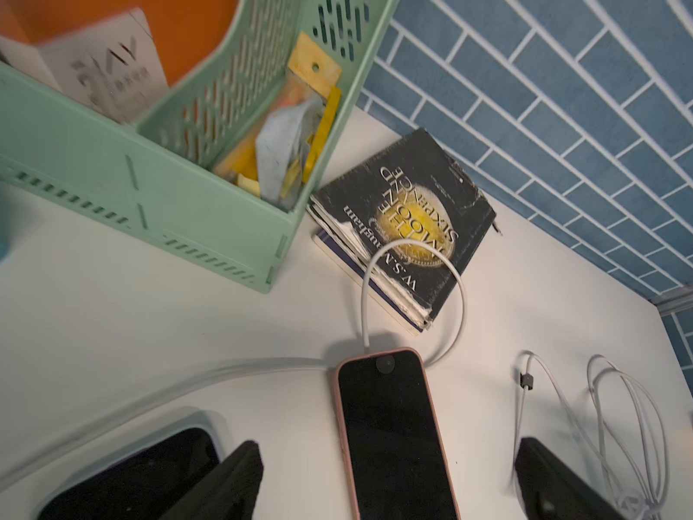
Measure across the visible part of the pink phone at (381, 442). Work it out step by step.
Actual size ≈ 7.0 cm
Opposite edges: (342, 450), (438, 432)
Apparent size = √((438 - 342)² + (450 - 432)²) = 98 px
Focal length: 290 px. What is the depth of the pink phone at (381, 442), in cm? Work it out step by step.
Depth = focal length · actual size / apparent size = 290 · 7.0 / 98 = 20.7 cm
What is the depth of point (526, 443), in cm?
8.7
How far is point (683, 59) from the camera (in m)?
0.319
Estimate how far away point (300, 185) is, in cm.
26.3
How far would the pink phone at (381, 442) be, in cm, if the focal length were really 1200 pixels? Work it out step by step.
Depth = focal length · actual size / apparent size = 1200 · 7.0 / 98 = 85.7 cm
